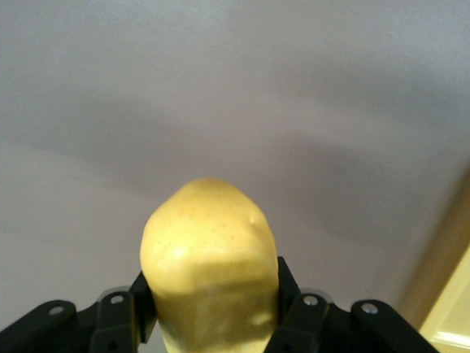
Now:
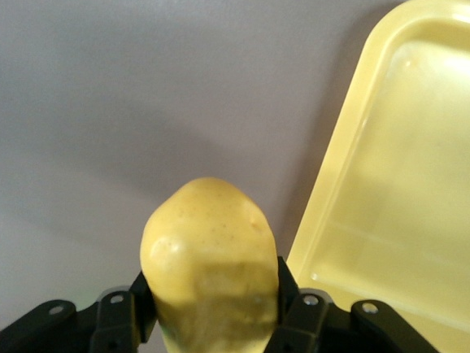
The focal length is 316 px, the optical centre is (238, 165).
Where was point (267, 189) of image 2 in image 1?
[393, 286]
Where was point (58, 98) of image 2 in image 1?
hidden
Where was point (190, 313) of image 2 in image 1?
moved
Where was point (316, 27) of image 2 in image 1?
[452, 169]
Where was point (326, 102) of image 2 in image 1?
[453, 221]
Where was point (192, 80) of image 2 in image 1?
[333, 209]
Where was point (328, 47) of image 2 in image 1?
[460, 183]
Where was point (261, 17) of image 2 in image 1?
[404, 162]
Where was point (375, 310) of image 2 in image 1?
on the gripper
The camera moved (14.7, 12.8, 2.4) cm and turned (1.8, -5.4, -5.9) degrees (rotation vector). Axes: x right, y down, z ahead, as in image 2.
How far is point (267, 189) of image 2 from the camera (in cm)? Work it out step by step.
Same point in image 1: (393, 286)
Lens distortion: small
With the camera's turn undone = (393, 286) rotated by (-1.8, 5.4, 5.9) degrees = (419, 322)
Shift in x = 419 − 267 = 152 px
Pixels from centre = 419 − 238 = 181 px
Depth = (focal length × move right − pixels from centre × move ahead) ÷ shift = (316 × 14.7 − 181 × 2.4) ÷ 152 = (4645.2 − 434.4) ÷ 152 = 4210.8 ÷ 152 = 27.7 cm
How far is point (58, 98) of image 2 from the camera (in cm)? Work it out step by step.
Same point in image 1: hidden, so can't triangulate
Depth by eye ≈ 29.3 cm
